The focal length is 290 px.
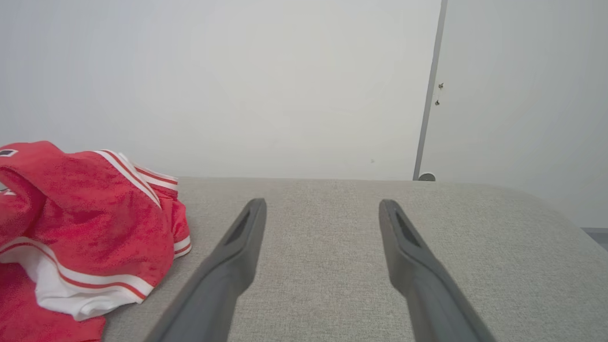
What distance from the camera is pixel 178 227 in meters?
0.297

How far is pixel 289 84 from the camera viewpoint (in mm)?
587

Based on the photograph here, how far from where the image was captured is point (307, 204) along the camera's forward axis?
1.289 ft

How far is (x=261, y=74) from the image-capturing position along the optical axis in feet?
1.905

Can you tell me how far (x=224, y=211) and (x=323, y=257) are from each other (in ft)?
0.504

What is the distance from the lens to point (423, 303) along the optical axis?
69 millimetres

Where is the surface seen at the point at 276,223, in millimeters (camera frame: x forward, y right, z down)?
(352, -33, 64)

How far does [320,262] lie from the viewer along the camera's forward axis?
294 mm

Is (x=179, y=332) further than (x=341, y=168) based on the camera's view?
No

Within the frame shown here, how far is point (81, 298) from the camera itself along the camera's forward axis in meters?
0.226

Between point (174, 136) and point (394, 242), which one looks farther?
point (174, 136)

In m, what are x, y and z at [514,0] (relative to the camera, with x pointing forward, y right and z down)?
(0.519, 0.414, -0.336)

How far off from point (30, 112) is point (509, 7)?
3.424 ft

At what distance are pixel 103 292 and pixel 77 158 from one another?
0.350 feet

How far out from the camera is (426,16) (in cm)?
50.9

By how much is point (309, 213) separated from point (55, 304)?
0.818ft

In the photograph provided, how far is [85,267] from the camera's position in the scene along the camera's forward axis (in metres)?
0.227

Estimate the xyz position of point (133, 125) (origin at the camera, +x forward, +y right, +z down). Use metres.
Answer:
(0.648, -0.379, -0.101)

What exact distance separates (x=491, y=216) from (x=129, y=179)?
1.378 feet

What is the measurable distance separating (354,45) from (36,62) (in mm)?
655

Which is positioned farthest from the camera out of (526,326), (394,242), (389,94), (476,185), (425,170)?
(425,170)

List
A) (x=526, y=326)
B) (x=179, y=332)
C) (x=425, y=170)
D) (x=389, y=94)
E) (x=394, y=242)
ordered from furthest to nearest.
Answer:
(x=425, y=170)
(x=389, y=94)
(x=526, y=326)
(x=394, y=242)
(x=179, y=332)

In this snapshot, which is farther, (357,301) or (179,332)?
(357,301)
